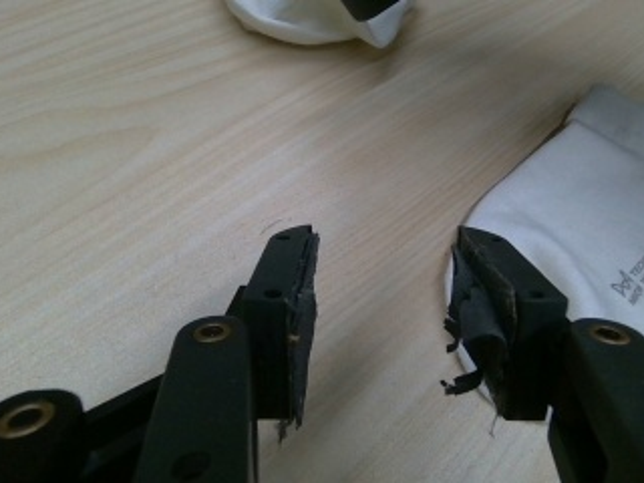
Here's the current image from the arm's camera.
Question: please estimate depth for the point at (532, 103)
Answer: 20.5 cm

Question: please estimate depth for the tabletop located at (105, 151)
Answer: 15.8 cm

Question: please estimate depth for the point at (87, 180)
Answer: 15.1 cm

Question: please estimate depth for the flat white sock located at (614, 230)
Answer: 17.1 cm

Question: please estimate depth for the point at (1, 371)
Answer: 11.8 cm

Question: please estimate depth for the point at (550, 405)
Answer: 7.3 cm

